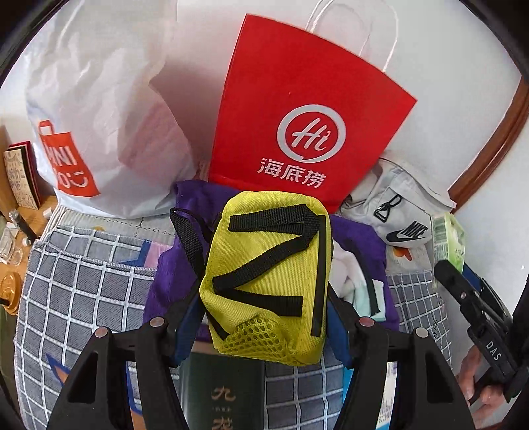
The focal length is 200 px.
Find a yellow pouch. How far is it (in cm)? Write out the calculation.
Location: (263, 287)
Opposite edges: (205, 272), (327, 281)
Size in the image = √((327 − 205)² + (281 − 272)²) = 122 px
Real size ≈ 6.4 cm
Depth = focal length × real size ÷ size in the image = 200 × 6.4 ÷ 122 = 10.5 cm
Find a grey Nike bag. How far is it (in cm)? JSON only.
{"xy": [395, 199], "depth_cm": 31.9}
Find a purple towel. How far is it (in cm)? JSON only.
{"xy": [206, 199], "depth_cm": 27.8}
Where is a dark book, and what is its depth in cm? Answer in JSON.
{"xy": [221, 391], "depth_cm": 13.2}
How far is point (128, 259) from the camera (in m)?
0.222
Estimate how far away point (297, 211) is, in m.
0.119
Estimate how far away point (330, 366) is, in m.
0.226
